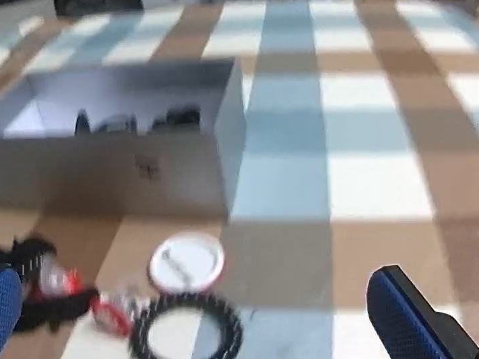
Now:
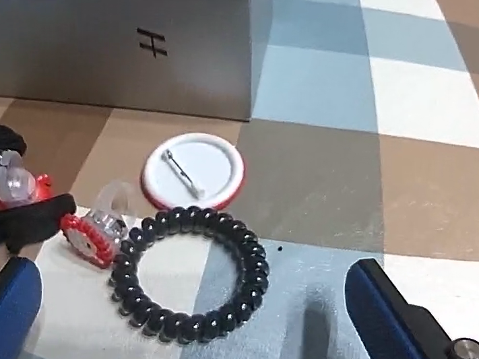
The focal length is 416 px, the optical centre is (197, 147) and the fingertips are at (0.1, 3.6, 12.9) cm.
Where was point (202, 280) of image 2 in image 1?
[195, 340]
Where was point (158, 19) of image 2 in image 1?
[151, 152]
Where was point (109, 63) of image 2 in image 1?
[116, 183]
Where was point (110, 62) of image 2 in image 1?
[117, 182]
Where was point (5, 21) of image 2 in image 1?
[32, 154]
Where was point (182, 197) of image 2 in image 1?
[178, 283]
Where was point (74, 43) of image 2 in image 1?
[89, 170]
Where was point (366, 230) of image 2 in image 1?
[320, 295]
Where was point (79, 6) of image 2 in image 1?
[90, 144]
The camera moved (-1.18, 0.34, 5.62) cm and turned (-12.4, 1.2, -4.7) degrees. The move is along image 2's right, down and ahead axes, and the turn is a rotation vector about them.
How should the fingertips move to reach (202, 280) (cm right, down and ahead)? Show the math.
Same point in image 1: (195, 340)
Lens distortion: too large to triangulate
Depth: about 13.8 cm
Right of the camera: about 0.2 cm
Down from the camera: about 4.6 cm
Offset = (right, down, depth) - fingertips = (0.2, 4.6, 13.8) - (0.1, 3.6, 12.9) = (0.1, 1.0, 0.9) cm
Is that point where the fingertips would close? maybe
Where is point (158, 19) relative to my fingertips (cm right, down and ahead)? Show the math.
Same point in image 1: (151, 152)
Lens distortion: too large to triangulate
Depth: about 16.1 cm
Right of the camera = (x - centre x) * depth / focal length = (158 - 197) * 16.1 / 416 = -1.5 cm
Down from the camera = (y - centre y) * depth / focal length = (19 - 147) * 16.1 / 416 = -5.0 cm
Offset = (right, down, depth) - fingertips = (-1.5, -5.0, 16.1) - (0.1, 3.6, 12.9) = (-1.6, -8.6, 3.2) cm
Is that point where the fingertips would close? no
